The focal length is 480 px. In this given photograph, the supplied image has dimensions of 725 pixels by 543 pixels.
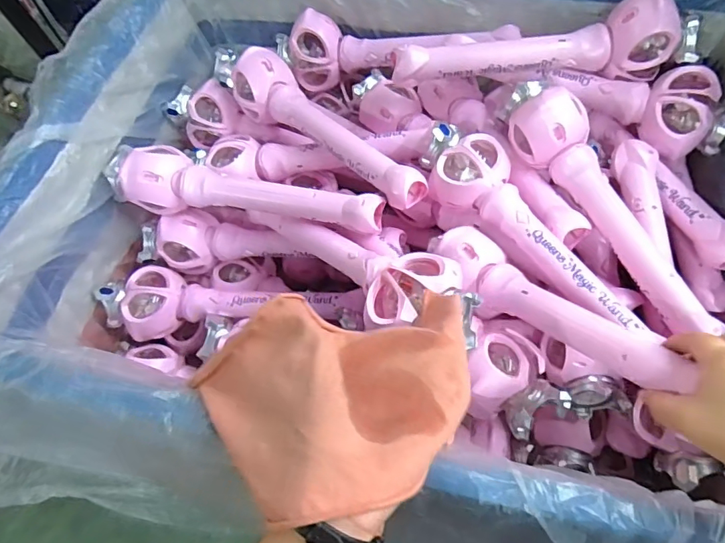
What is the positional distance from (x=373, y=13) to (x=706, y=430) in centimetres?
64.5

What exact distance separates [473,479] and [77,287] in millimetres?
538

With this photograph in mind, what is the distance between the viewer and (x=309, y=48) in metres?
0.721

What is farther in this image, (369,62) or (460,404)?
(369,62)

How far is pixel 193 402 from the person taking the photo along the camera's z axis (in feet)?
1.263

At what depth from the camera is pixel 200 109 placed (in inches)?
28.91

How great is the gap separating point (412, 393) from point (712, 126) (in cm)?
48.5

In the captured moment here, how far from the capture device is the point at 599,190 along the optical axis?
0.519m

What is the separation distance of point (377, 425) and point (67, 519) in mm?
1077

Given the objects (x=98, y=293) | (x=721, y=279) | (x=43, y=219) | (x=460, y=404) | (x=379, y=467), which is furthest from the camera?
(x=98, y=293)

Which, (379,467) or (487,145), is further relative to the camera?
(487,145)

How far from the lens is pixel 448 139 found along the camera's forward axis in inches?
22.48

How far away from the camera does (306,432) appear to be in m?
0.301

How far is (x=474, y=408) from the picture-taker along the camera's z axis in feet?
1.546

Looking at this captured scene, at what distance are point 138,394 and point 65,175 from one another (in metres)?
0.336

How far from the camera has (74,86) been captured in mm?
588

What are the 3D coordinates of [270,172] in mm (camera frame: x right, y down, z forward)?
(-126, -136, 670)

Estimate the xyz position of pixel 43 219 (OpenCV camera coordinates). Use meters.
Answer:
(-0.357, -0.059, 0.563)

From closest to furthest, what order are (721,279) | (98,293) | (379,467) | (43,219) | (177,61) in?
(379,467) → (721,279) → (43,219) → (98,293) → (177,61)

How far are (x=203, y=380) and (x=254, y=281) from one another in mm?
331

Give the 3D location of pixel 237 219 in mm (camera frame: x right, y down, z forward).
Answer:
(-187, -79, 736)

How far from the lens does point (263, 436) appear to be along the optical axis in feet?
1.055

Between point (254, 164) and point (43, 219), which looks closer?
point (43, 219)
